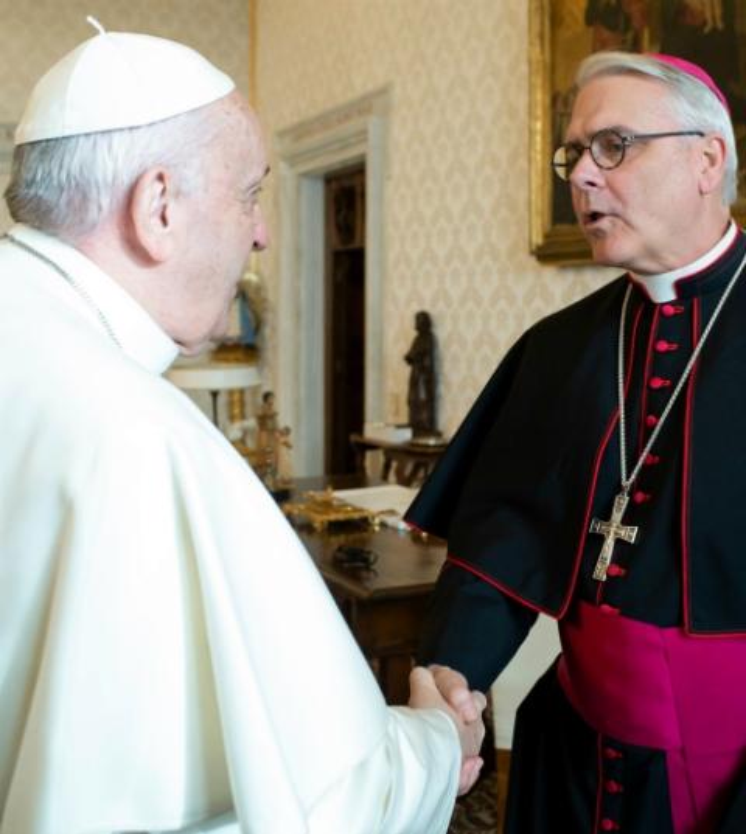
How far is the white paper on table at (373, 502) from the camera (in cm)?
416.4
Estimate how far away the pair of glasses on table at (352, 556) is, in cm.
321.5
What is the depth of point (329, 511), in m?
3.870
